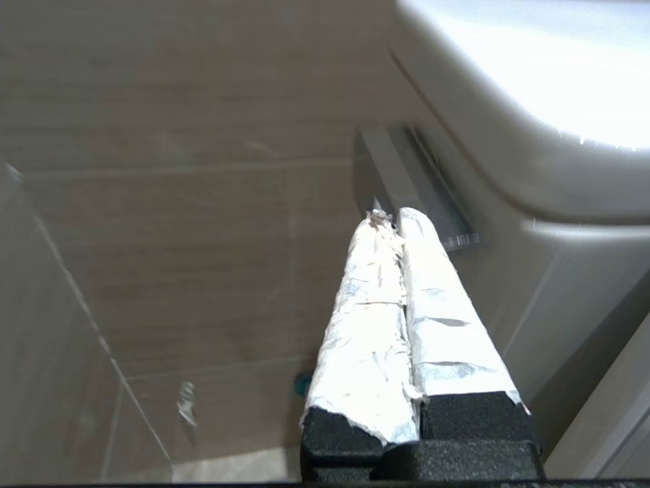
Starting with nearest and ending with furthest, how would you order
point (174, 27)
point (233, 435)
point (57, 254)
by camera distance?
point (174, 27), point (57, 254), point (233, 435)

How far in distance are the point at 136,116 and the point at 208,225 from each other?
0.426 feet

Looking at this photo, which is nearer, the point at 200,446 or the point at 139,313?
the point at 139,313

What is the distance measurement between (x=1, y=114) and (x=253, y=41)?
0.770 feet

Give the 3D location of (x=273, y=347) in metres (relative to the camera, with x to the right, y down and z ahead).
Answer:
(-0.071, 0.144, 0.620)

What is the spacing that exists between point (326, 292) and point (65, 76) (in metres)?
0.346

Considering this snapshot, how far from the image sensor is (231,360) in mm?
632

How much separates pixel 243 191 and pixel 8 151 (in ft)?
0.710

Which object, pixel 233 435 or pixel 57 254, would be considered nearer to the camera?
pixel 57 254

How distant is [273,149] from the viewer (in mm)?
460

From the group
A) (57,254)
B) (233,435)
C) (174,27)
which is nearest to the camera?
(174,27)

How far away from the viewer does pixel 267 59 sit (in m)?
0.414

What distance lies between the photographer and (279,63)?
41.7cm

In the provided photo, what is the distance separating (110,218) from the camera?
1.603ft

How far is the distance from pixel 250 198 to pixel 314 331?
214 millimetres

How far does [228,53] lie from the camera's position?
40.8 cm

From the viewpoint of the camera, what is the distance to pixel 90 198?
1.553 feet

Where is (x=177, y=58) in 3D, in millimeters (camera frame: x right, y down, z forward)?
(-131, -165, 406)

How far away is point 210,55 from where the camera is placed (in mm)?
408

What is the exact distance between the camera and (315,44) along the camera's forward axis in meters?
0.411

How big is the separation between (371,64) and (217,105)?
15.3 centimetres

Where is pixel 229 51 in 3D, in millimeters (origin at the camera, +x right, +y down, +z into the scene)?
(-85, -173, 407)

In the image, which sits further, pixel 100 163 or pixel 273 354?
pixel 273 354
